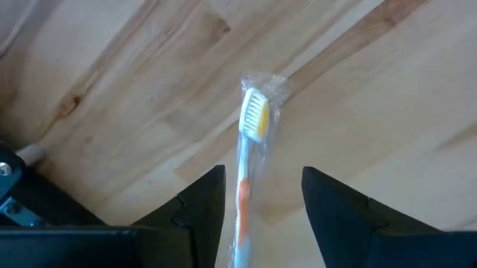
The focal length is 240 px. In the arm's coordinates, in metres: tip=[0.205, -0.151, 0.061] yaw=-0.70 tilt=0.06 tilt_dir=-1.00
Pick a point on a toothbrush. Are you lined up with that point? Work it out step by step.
Toothbrush: pixel (256, 109)
Where the gripper would land: (251, 136)
Error right in the image: about 0.002 m
Error up in the image: about 0.019 m
Image right, in the arm's axes = (cos(yaw), sin(yaw)) = (cos(-0.70), sin(-0.70)) = (0.765, -0.644)
Image up, in the arm's axes = (-sin(yaw), cos(yaw)) = (0.644, 0.765)
Move = error right * image right + error up * image up = 0.002 * (0.765, -0.644) + 0.019 * (0.644, 0.765) = (0.014, 0.013) m
New position = tip + move = (0.205, -0.151) + (0.014, 0.013) = (0.219, -0.138) m
Distance to move = sqrt(0.014^2 + 0.013^2) = 0.019 m
Lined up (within 0.02 m)? 0.019 < 0.02, so yes
